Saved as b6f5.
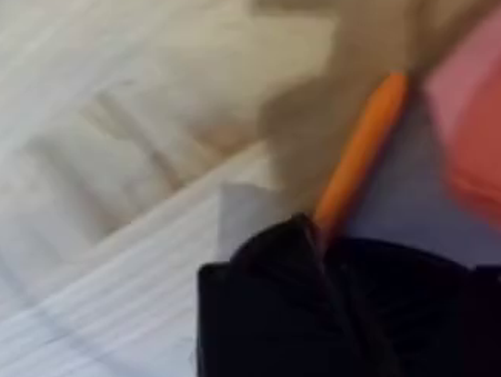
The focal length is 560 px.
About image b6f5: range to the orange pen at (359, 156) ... 20 cm.
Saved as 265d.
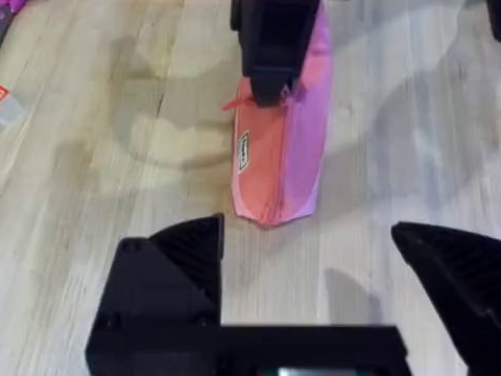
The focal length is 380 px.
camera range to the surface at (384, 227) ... 37 cm.
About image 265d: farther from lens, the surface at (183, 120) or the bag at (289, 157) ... The surface at (183, 120).
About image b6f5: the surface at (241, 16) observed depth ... 19 cm.
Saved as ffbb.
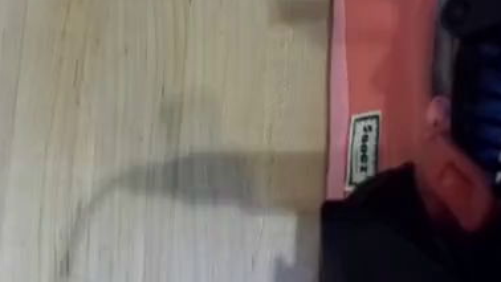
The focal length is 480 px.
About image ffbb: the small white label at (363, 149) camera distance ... 21 cm.
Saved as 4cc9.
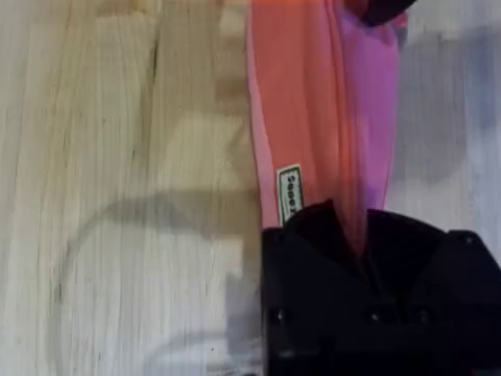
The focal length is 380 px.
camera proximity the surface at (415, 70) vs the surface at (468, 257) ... The surface at (468, 257).
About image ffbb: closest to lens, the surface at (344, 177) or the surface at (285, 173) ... The surface at (344, 177).
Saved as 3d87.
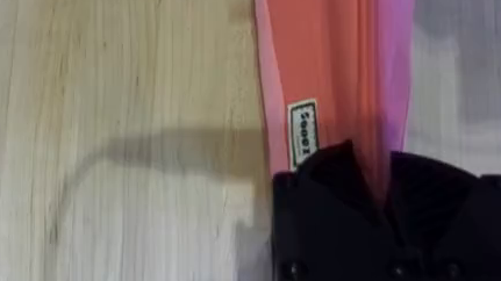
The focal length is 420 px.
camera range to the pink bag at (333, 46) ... 20 cm.
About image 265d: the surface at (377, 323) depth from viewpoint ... 34 cm.
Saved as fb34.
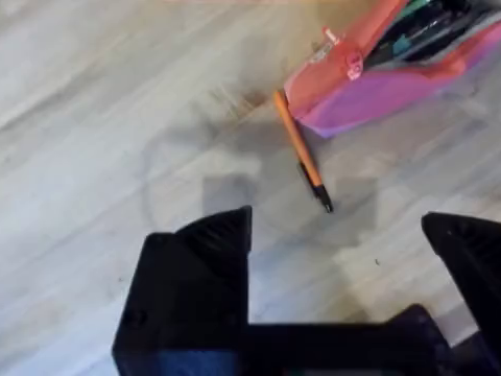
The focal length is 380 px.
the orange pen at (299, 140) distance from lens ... 41 cm.
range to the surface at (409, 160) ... 43 cm.
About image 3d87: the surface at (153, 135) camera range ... 27 cm.
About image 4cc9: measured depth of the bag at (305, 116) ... 20 cm.
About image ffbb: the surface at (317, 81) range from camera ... 27 cm.
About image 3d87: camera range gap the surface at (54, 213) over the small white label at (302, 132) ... 5 cm.
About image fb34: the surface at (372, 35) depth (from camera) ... 33 cm.
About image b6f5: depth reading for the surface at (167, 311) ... 22 cm.
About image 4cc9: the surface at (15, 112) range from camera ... 28 cm.
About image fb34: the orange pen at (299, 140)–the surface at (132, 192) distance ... 19 cm.
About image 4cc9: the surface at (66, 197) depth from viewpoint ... 27 cm.
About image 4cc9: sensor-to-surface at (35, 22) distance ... 29 cm.
